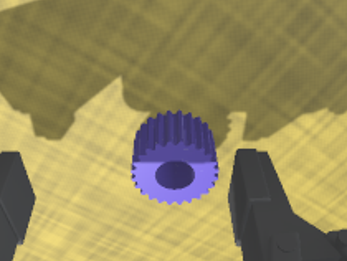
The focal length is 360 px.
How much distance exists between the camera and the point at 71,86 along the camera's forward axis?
11.0 cm

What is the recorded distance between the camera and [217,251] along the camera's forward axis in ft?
0.539

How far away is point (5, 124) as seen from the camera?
0.118 meters

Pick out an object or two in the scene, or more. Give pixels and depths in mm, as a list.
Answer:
- gear (169, 146): 104 mm

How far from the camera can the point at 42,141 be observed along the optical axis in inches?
4.83
